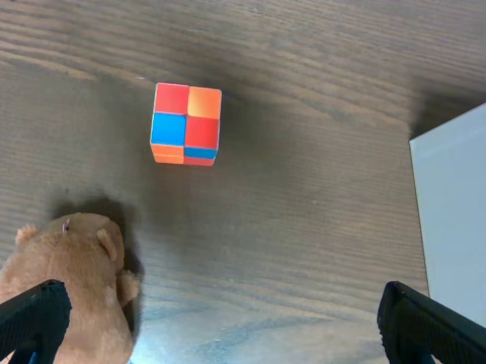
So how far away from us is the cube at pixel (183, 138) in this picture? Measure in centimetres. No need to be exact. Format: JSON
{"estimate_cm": 24}
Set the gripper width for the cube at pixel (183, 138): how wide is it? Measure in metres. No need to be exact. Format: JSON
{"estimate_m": 0.05}
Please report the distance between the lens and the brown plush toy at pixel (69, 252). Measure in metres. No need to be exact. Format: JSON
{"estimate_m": 0.19}
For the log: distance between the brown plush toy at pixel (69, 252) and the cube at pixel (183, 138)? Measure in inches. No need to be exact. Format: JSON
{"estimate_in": 4}
